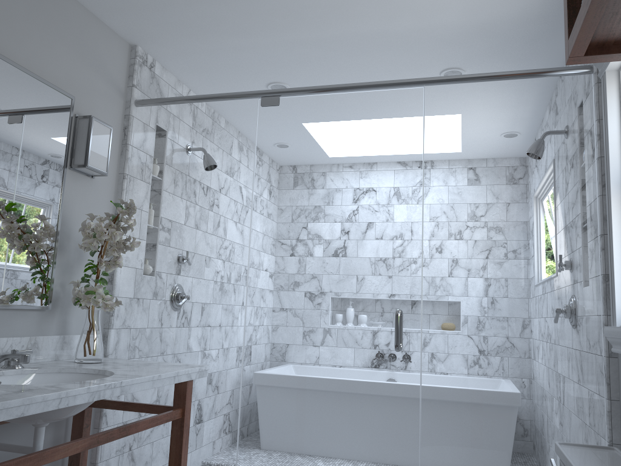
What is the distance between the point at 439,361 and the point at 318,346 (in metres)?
1.41

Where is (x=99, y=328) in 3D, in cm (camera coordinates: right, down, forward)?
(-94, 42, 239)

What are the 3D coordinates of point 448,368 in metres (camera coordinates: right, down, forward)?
(1.55, 1.53, 6.05)

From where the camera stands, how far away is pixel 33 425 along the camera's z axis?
1847 mm

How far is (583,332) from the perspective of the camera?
4710 mm

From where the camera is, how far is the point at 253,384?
6111 mm

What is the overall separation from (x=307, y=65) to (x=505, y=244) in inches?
180

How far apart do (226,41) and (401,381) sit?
14.3 ft

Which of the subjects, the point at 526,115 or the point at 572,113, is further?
the point at 526,115

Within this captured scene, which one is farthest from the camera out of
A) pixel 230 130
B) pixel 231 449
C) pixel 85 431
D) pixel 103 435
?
pixel 230 130

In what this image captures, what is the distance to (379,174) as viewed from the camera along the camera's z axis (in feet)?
24.6

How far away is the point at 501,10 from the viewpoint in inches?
97.4

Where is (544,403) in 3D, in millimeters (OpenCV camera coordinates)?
(2344, 1705, 5391)

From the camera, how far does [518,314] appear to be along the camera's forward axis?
6345 mm

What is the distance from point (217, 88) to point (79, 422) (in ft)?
6.95

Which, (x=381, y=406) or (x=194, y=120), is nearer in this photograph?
(x=381, y=406)

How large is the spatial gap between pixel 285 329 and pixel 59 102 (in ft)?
15.3

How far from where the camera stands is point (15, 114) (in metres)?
2.16

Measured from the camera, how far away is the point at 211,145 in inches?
277

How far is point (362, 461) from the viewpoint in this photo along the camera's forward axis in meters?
5.09

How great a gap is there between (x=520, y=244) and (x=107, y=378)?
234 inches

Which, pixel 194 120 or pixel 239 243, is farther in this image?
pixel 194 120

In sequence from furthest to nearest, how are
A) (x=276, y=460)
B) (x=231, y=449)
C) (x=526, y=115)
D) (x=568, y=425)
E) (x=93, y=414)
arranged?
(x=526, y=115), (x=231, y=449), (x=276, y=460), (x=568, y=425), (x=93, y=414)
